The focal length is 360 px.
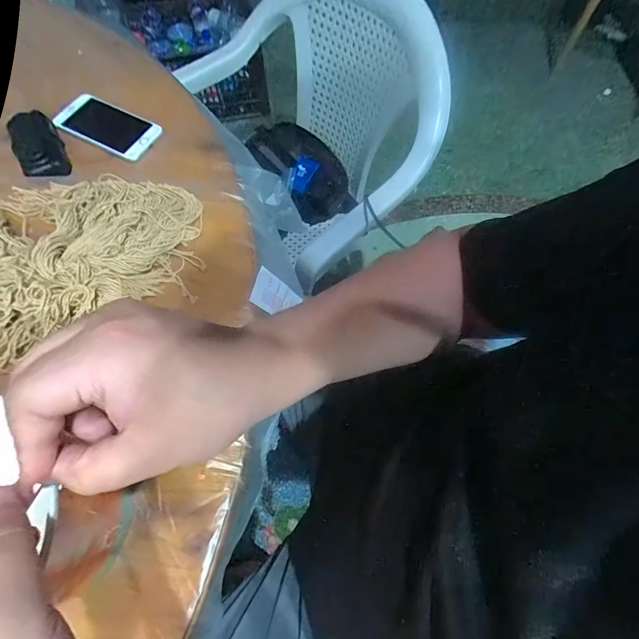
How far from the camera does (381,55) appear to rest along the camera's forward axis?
640 mm

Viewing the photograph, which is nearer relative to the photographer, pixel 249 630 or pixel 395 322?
pixel 395 322

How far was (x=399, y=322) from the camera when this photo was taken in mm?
291

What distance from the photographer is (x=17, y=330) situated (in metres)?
0.343

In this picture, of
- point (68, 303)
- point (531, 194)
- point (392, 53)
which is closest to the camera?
point (68, 303)

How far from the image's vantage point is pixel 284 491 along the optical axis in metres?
1.005

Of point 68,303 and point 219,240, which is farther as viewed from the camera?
point 219,240

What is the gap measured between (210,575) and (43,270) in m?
0.312

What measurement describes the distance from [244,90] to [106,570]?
144.0cm

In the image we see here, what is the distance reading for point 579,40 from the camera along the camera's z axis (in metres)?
1.812

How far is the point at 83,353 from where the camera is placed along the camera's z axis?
156 millimetres

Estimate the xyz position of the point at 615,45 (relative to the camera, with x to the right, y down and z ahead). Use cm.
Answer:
(160.3, -148.6, 196.5)

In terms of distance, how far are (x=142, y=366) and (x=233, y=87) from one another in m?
1.424

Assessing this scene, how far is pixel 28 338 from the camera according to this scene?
0.348 m

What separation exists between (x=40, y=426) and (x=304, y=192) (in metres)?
0.798

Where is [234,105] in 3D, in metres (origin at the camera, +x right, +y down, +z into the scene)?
(-0.320, -0.803, 1.358)

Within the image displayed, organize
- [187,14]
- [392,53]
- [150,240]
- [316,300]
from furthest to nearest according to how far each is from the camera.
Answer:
[187,14]
[392,53]
[150,240]
[316,300]

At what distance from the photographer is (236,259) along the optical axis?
0.402m

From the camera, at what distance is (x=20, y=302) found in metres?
0.342

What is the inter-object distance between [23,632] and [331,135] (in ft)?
2.883

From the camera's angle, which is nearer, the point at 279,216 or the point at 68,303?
the point at 68,303

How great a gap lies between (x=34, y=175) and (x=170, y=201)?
164 millimetres

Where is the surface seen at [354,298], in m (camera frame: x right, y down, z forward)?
(0.027, -0.016, 0.278)
